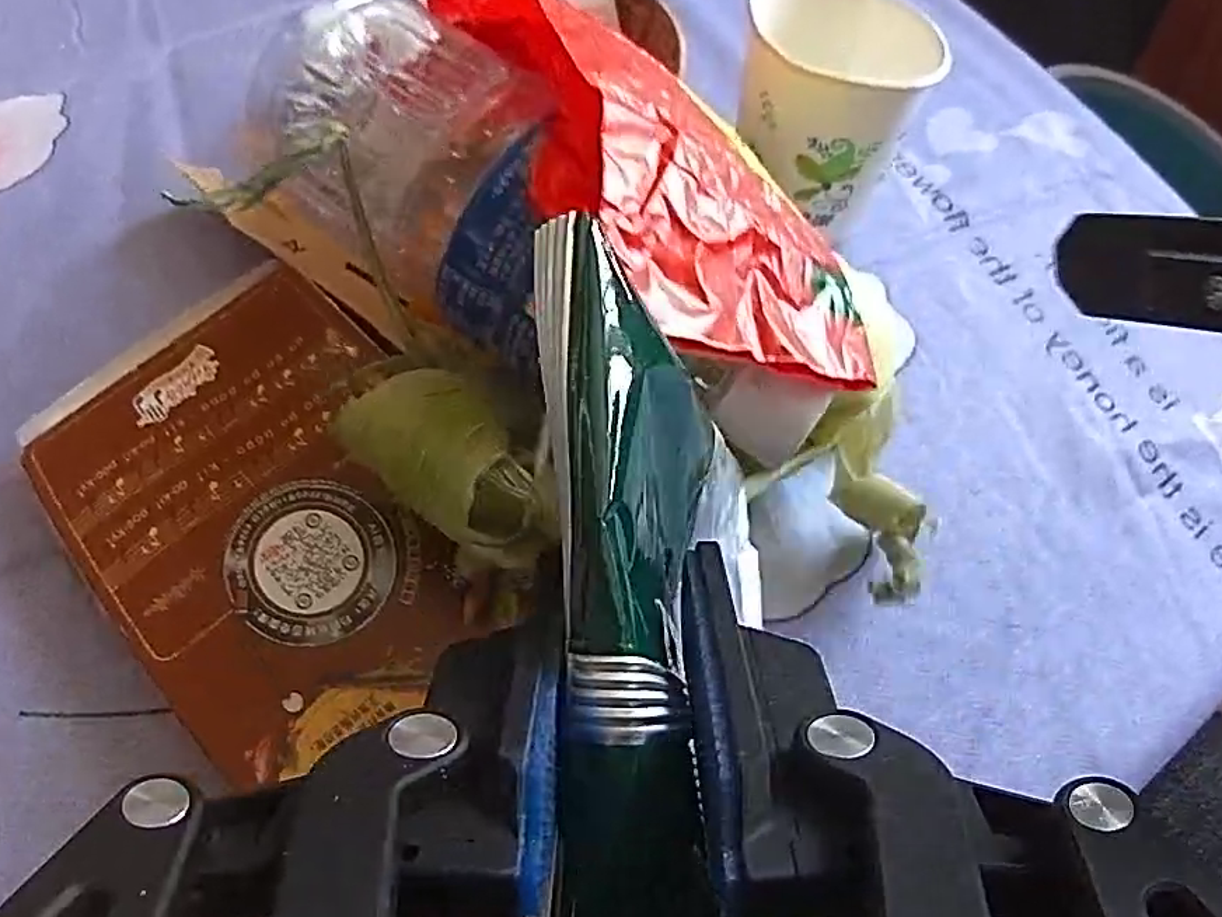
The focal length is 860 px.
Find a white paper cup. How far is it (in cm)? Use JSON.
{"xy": [805, 104], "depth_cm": 25.5}
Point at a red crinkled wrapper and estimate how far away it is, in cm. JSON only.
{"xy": [728, 268], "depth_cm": 16.2}
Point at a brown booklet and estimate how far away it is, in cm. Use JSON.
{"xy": [292, 610], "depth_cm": 17.8}
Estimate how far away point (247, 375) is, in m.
0.213
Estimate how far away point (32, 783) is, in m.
0.158
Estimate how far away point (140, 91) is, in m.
0.313
